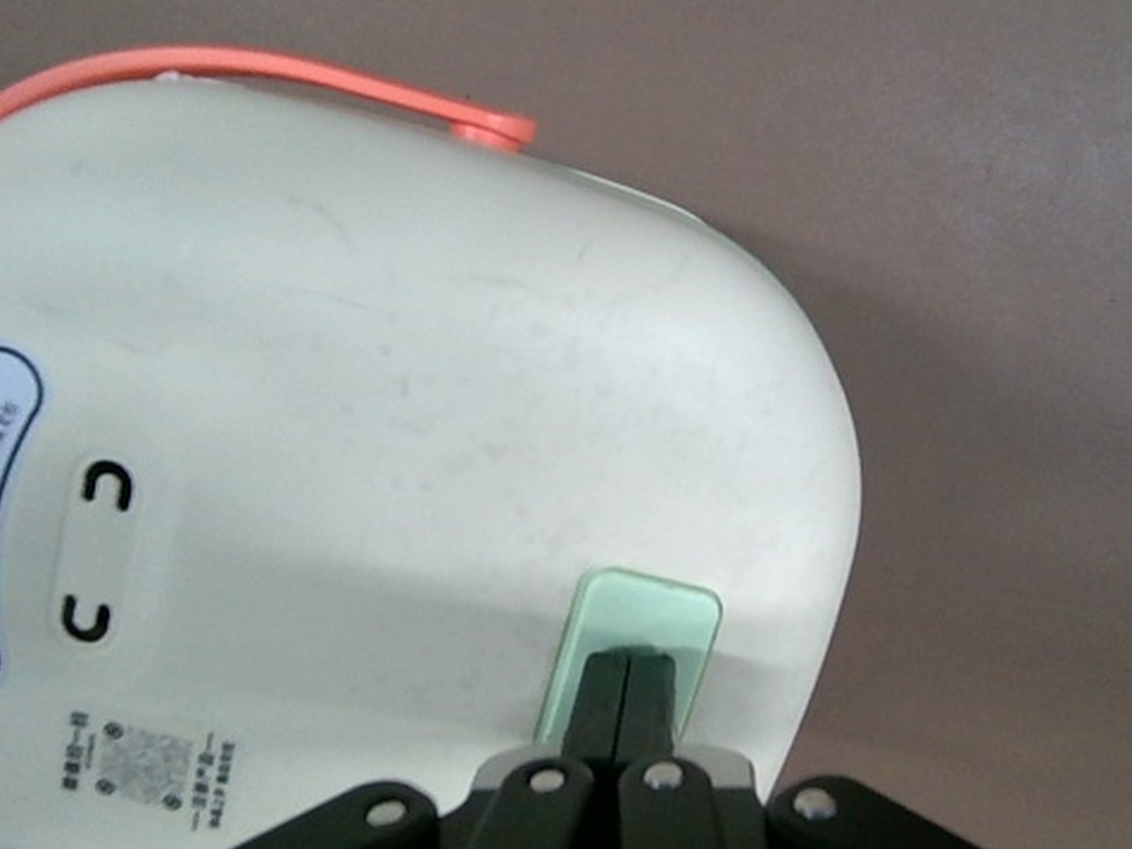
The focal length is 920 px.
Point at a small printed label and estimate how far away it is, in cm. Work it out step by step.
Position in the image: (170, 771)
Edge pixels: (62, 756), (229, 787)
Size in pixels = sqrt((229 - 62)^2 + (787 - 756)^2) = 170 px
True size: about 3.0 cm
Distance = focal length * true size / size in pixels = 920 * 3.0 / 170 = 16.2 cm
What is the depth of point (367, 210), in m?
0.15
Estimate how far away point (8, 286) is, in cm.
14.7
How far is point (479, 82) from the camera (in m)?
0.32
